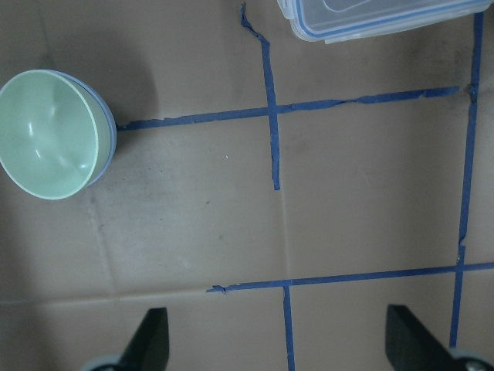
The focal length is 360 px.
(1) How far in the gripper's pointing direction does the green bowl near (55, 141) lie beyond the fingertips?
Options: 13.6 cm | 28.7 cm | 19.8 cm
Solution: 28.7 cm
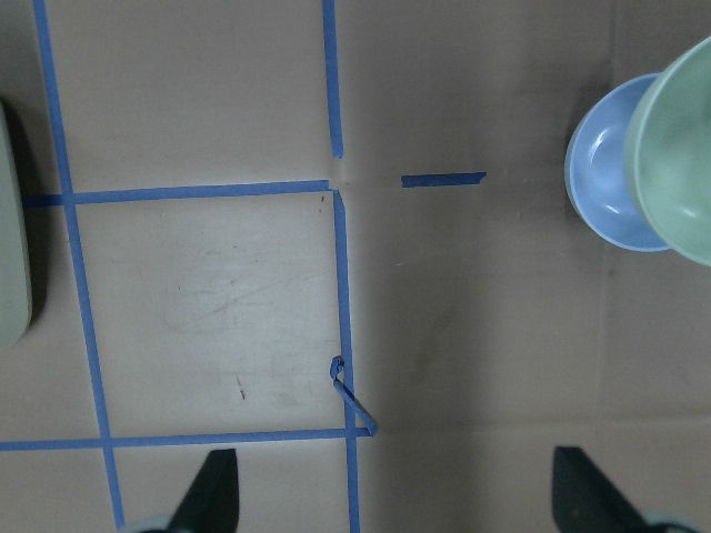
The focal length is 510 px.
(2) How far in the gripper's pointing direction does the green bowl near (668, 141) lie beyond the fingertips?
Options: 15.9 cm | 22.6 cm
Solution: 22.6 cm
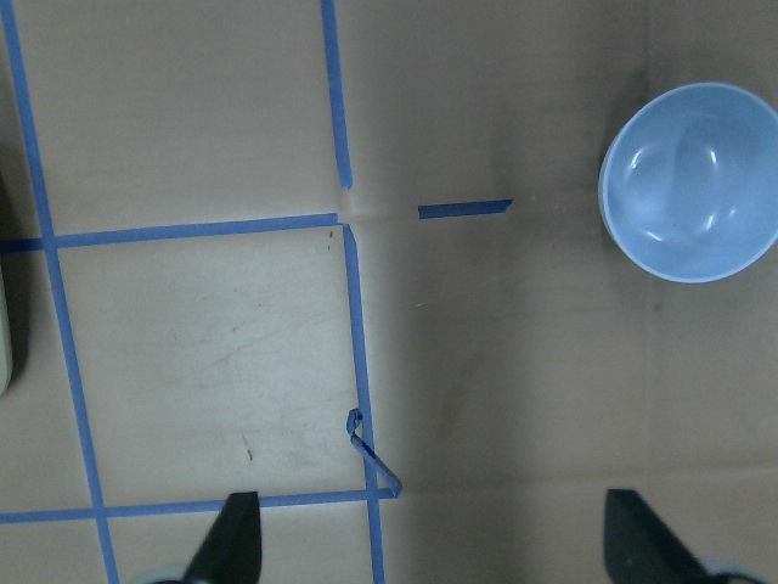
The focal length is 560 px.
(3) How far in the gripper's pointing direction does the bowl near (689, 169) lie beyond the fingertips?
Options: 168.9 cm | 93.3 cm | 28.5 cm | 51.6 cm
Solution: 28.5 cm
